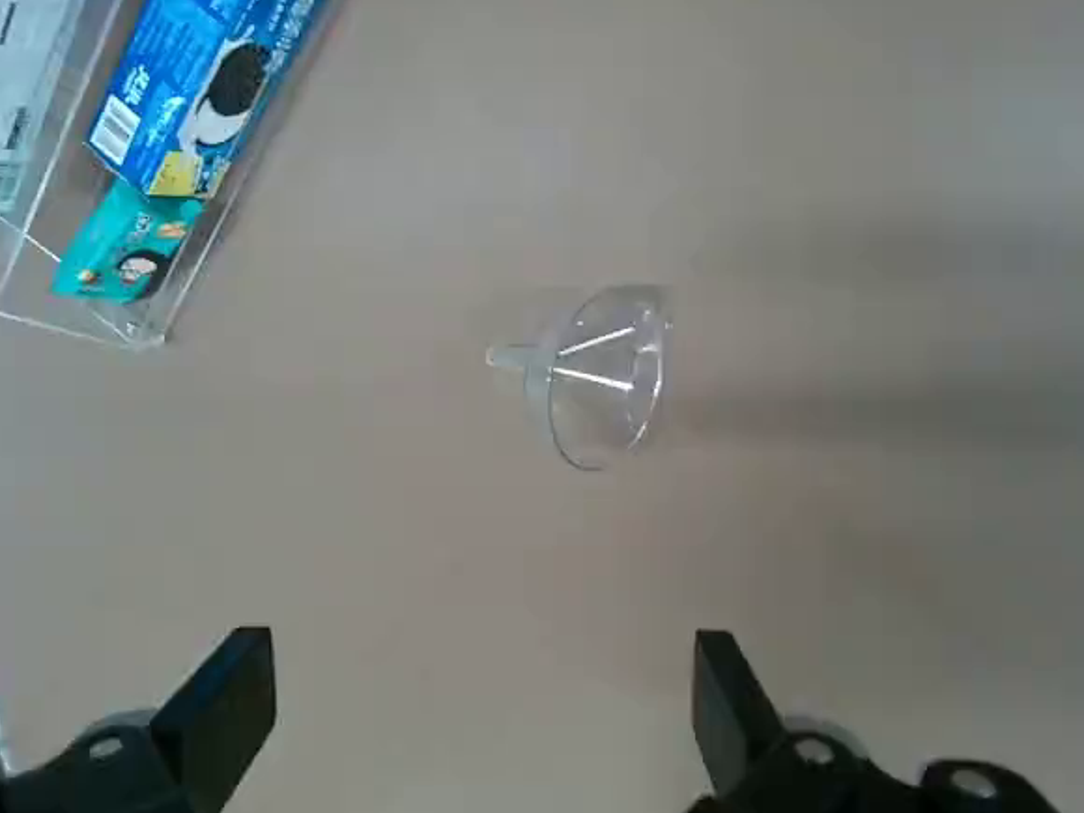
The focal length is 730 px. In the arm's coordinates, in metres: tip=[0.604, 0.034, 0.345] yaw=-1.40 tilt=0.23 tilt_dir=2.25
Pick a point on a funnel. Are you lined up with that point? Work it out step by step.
Funnel: pixel (599, 384)
Going straight down, the gripper lands at: (626, 361)
Gap right in the image ≈ -0.019 m
Gap up in the image ≈ -0.016 m
Image right, in the arm's axes = (cos(yaw), sin(yaw)) = (cos(-1.40), sin(-1.40)) = (0.170, -0.985)
Image up, in the arm's axes = (-sin(yaw), cos(yaw)) = (0.985, 0.170)
Move = gap right · image right + gap up · image up = -0.019 · (0.170, -0.985) + (-0.016) · (0.985, 0.170) = (-0.019, 0.016) m
Target = tip + move = (0.604, 0.034) + (-0.019, 0.016) = (0.585, 0.050) m
Distance to move = √((-0.019)² + 0.016²) = 0.025 m
Lined up (within 0.02 m)? 0.025 ≥ 0.02, so no
